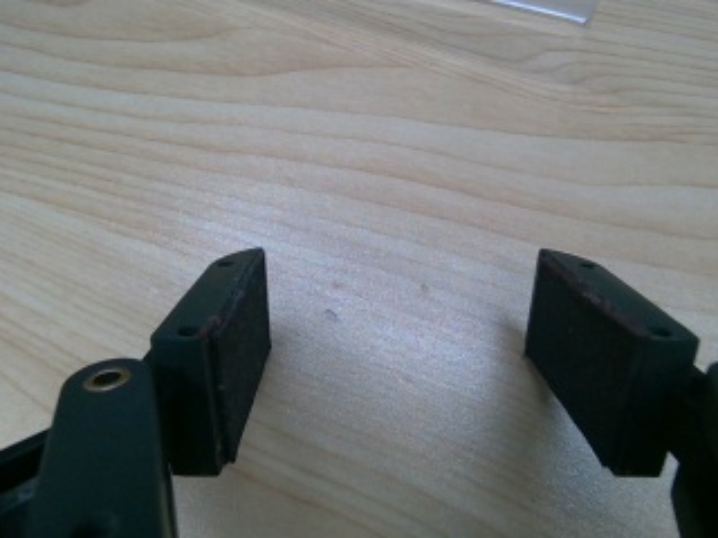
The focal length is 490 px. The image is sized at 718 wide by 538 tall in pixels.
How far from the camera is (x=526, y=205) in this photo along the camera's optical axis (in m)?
0.134

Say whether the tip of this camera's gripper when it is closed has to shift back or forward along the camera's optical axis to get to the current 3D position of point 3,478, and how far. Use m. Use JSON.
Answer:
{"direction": "back", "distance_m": 0.051}

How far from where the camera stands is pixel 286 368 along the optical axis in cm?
11.3

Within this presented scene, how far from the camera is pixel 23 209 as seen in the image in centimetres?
13.4

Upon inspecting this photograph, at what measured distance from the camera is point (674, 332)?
0.221 ft

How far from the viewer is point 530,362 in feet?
0.370

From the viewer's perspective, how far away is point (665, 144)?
144 mm

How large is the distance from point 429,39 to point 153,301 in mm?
122

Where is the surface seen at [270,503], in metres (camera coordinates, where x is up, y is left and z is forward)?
(-0.048, 0.018, 0.099)

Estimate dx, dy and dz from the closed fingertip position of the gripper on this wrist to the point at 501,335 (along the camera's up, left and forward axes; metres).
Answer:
(-0.009, -0.025, 0.004)

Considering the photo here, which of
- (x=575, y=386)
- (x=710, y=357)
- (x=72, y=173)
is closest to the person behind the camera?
(x=575, y=386)

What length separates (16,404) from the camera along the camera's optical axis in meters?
0.109

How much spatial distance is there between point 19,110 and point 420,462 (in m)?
0.157

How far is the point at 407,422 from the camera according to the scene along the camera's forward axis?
0.351ft

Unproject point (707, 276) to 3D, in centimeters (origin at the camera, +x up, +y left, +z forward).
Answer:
(-0.2, -8.9, 12.4)

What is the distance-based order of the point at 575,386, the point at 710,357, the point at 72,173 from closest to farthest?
the point at 575,386 → the point at 710,357 → the point at 72,173

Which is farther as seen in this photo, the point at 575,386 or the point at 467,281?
the point at 467,281

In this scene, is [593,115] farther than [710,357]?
Yes

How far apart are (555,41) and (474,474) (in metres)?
0.142

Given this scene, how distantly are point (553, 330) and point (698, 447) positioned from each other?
0.095ft

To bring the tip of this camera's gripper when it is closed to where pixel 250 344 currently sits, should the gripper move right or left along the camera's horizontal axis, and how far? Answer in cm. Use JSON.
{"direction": "left", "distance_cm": 2.8}

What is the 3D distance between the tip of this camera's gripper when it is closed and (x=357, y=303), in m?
0.012

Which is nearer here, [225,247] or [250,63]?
[225,247]

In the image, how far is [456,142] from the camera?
0.144 metres

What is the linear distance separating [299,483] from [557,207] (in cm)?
9.6

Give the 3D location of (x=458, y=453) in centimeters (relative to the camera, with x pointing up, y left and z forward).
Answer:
(-4.0, -2.1, 10.4)

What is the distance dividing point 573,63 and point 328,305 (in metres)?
0.116
